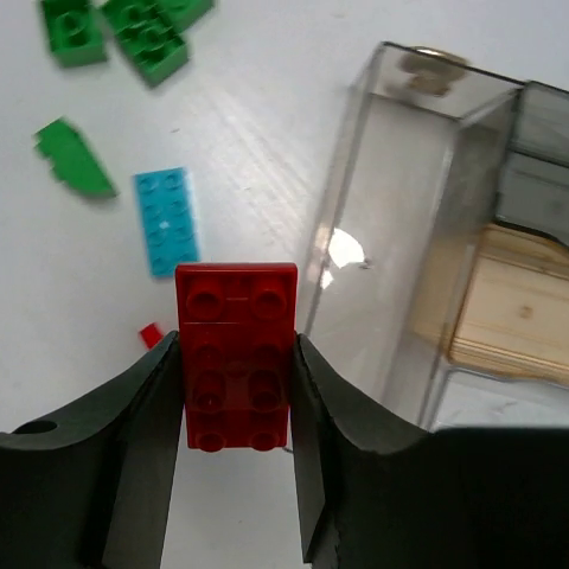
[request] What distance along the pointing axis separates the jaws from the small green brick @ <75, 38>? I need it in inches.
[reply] ~8.0 inches
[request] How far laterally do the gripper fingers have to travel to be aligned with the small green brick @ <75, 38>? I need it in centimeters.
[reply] 10.3 centimeters to the left
